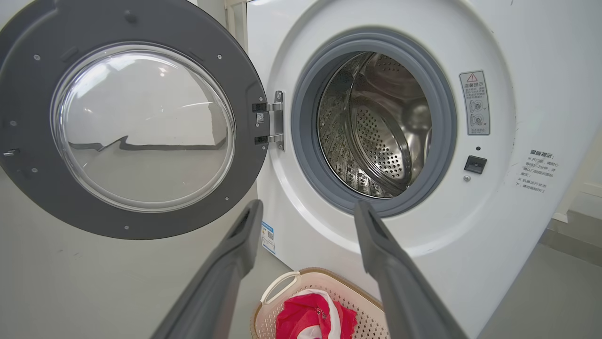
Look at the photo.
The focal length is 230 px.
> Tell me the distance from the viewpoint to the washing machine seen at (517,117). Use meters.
Close to 0.260 m.
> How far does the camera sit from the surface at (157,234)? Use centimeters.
The surface at (157,234) sits about 51.5 cm away.
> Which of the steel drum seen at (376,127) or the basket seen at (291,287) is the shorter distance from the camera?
I'd say the basket.
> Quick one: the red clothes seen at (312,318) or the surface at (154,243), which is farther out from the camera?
Probably the surface at (154,243).
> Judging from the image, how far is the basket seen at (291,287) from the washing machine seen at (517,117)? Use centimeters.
About 52.2 cm apart.
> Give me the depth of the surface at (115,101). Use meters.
It's roughly 0.386 m from the lens.
